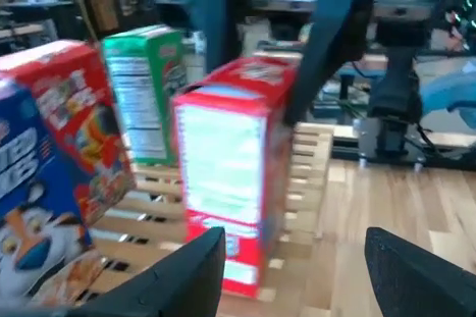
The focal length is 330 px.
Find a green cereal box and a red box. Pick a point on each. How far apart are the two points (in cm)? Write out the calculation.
Green cereal box: at (144, 50), depth: about 27.3 cm
Red box: at (58, 67), depth: about 21.2 cm
Offset in the image plane: about 4.9 cm
Depth offset = 27.3 - 21.2 = 6.1 cm
Straight-line distance = sqrt(offset in the image plane^2 + depth offset^2) = sqrt(4.9^2 + 6.1^2) = 7.8 cm
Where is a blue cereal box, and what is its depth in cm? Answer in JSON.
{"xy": [21, 260], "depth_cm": 15.9}
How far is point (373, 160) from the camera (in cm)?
67.7
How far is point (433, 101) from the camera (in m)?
2.081
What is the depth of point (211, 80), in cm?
15.7
